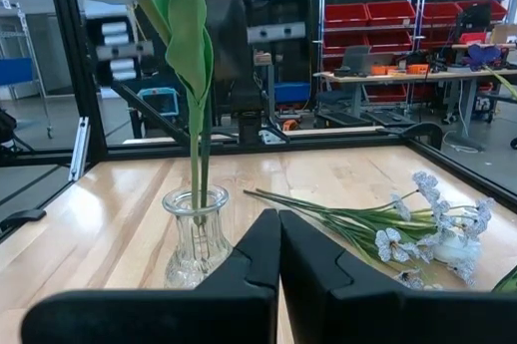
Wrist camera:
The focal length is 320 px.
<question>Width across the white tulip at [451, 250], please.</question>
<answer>Approx. 2.7 cm.</answer>
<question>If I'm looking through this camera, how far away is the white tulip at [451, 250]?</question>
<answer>Approx. 34.2 cm.</answer>
